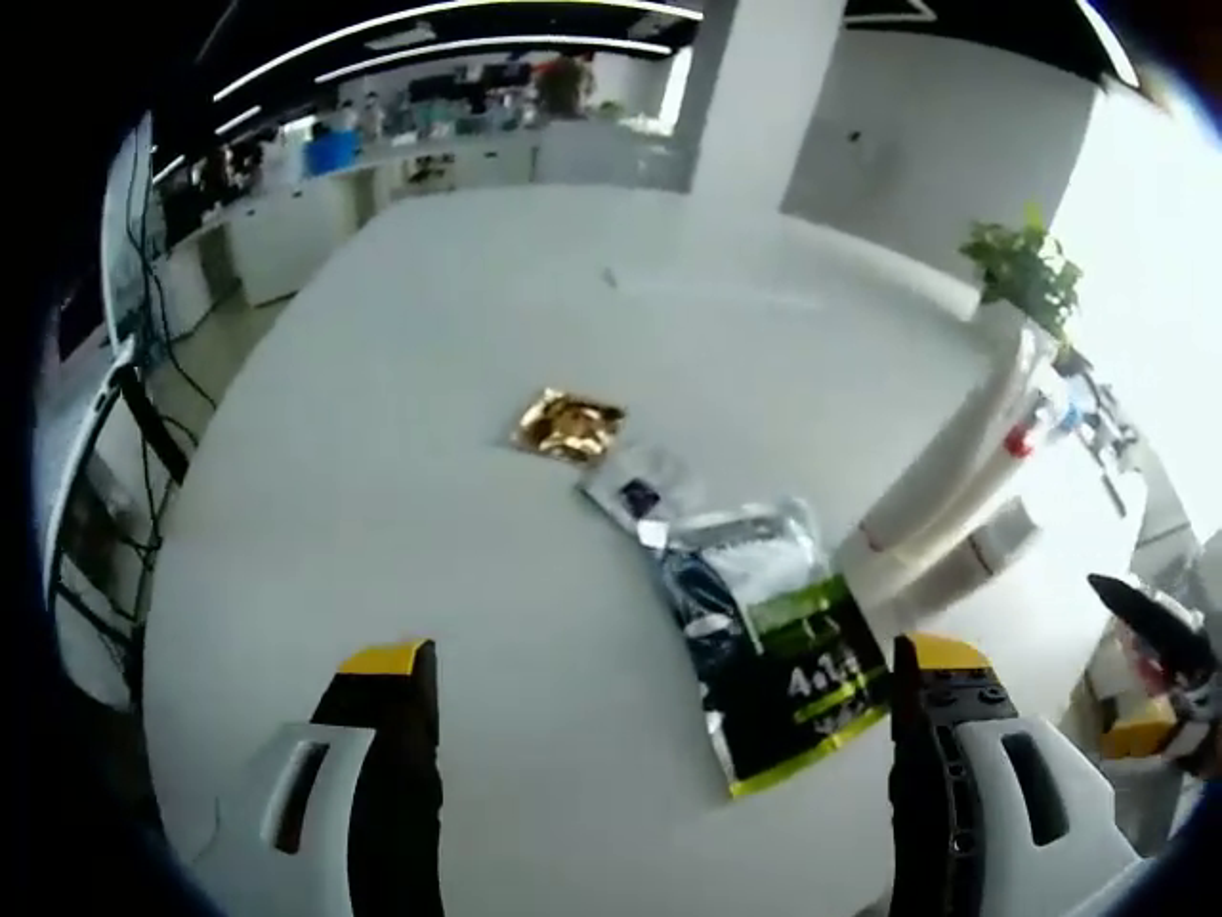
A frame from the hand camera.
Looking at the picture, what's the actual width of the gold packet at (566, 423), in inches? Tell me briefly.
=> Edge to edge, the gold packet at (566, 423) spans 2.7in.
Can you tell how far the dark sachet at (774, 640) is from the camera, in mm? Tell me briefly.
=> The dark sachet at (774, 640) sits 193mm from the camera.
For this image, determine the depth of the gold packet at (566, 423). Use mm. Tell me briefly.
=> The distance from the camera to the gold packet at (566, 423) is 274mm.
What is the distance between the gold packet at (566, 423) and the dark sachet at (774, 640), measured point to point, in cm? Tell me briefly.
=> From the gold packet at (566, 423) to the dark sachet at (774, 640) it is 19.1cm.
